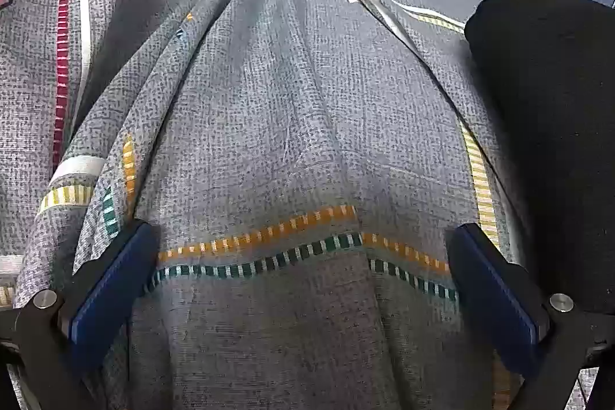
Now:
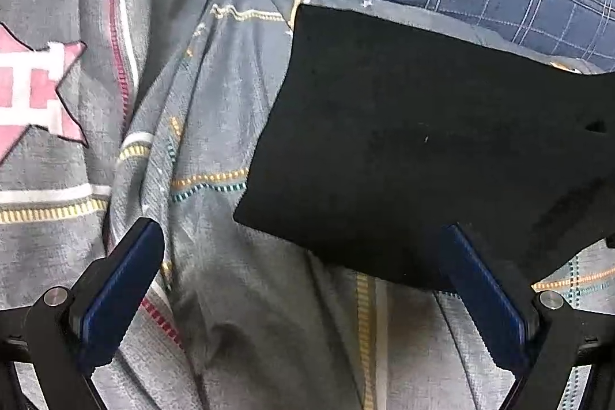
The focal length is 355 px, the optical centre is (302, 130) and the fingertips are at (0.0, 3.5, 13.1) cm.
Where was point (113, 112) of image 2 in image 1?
[37, 115]
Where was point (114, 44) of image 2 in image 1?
[62, 0]
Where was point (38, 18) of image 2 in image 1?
out of view
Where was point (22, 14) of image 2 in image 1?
out of view
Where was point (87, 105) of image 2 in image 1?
out of view
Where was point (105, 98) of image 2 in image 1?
[25, 89]
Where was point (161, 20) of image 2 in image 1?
out of view
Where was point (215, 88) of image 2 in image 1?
[227, 75]
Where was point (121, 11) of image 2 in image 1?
out of view
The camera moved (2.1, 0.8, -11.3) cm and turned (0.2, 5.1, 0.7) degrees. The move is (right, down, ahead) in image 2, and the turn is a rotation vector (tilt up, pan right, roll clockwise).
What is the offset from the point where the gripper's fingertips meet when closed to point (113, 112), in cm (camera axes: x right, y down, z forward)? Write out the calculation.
In image 1: (37, 115)
Lens distortion: too large to triangulate
Estimated depth ≈ 20.0 cm
Right of the camera ≈ -11.9 cm
Down from the camera ≈ -1.1 cm
Offset = (right, down, depth) − fingertips = (-11.9, -1.1, 20.0) − (0.0, 3.5, 13.1) = (-11.9, -4.6, 6.9) cm
Is that point where the fingertips would close? no
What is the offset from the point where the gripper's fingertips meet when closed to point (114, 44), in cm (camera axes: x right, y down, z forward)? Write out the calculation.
In image 1: (62, 0)
Lens distortion: too large to triangulate
Estimated depth ≈ 22.3 cm
Right of the camera ≈ -13.4 cm
Down from the camera ≈ -6.1 cm
Offset = (right, down, depth) − fingertips = (-13.4, -6.1, 22.3) − (0.0, 3.5, 13.1) = (-13.4, -9.6, 9.2) cm
Is that point where the fingertips would close? no
